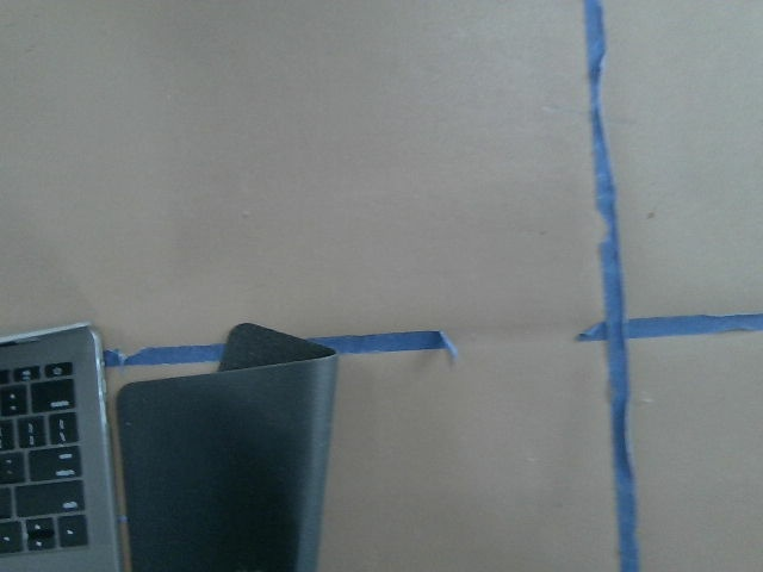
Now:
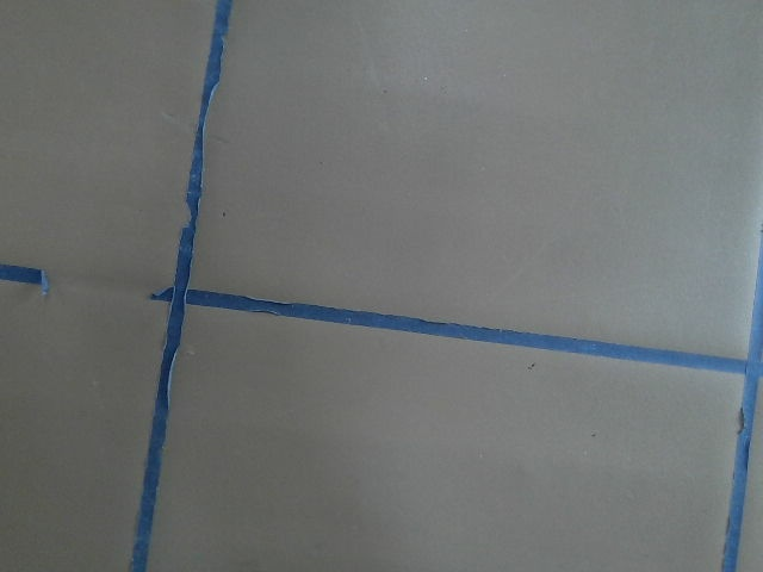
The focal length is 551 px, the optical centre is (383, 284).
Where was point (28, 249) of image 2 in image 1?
[416, 308]
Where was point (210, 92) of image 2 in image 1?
[598, 66]
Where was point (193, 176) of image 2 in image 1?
[600, 176]
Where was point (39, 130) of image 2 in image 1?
[400, 162]
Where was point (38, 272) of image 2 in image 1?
[436, 334]
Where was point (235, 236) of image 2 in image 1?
[672, 240]
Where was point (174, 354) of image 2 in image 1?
[626, 406]
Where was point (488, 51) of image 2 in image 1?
out of view
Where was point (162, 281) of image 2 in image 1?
[590, 316]
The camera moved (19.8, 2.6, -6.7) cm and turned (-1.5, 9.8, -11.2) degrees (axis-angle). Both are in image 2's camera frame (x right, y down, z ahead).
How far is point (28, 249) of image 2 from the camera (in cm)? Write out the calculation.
Match in image 1: (416, 308)
Lens distortion: small
With the camera's turn undone = (416, 308) rotated by (1.5, -9.8, 11.2) degrees = (318, 290)
Parallax in x = 318 - 28 = 290 px
Pixels from centre = 318 - 383 = -65 px
Depth = (focal length × move right - pixels from centre × move ahead) / parallax = (551 × 19.8 - (-65) × (-6.7)) / 290 = (10909.8 - 435.5) / 290 = 10474.3 / 290 = 36.1 cm
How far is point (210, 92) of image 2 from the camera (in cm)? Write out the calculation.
Match in image 1: (598, 66)
Lens distortion: small
With the camera's turn undone = (598, 66) rotated by (1.5, -9.8, 11.2) degrees = (534, 97)
Parallax in x = 534 - 210 = 324 px
Pixels from centre = 534 - 383 = 151 px
Depth = (focal length × move right - pixels from centre × move ahead) / parallax = (551 × 19.8 - 151 × (-6.7)) / 324 = (10909.8 - (-1011.7)) / 324 = 11921.5 / 324 = 36.8 cm
